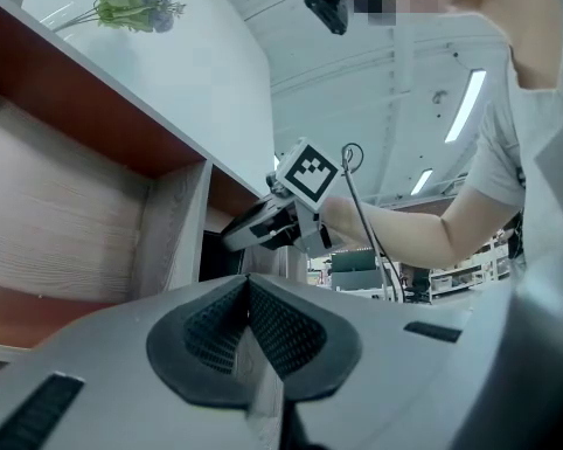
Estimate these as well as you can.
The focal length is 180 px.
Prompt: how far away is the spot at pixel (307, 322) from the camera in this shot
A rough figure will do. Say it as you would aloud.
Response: Seven centimetres.

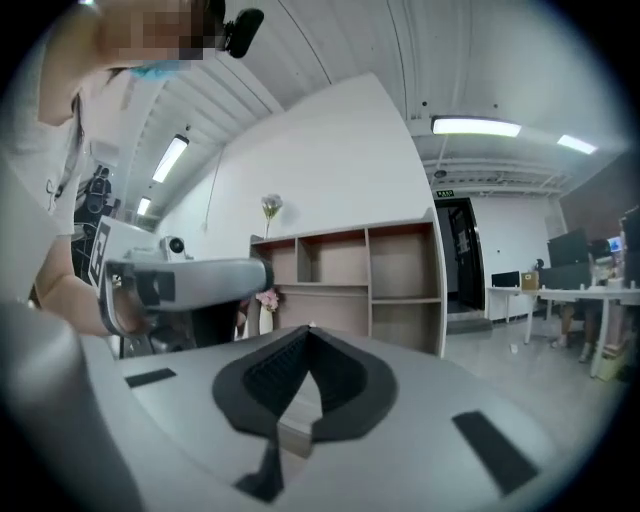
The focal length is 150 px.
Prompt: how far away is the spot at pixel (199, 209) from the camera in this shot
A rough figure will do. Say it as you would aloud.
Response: One hundred sixty-one centimetres.

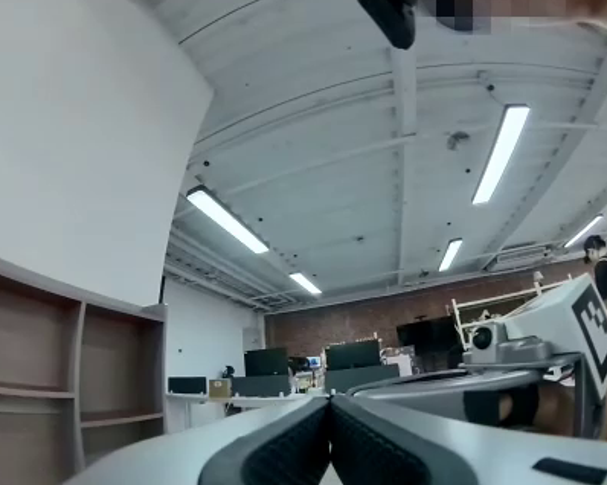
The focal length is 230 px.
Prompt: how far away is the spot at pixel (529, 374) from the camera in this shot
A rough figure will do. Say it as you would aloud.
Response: Seven centimetres.

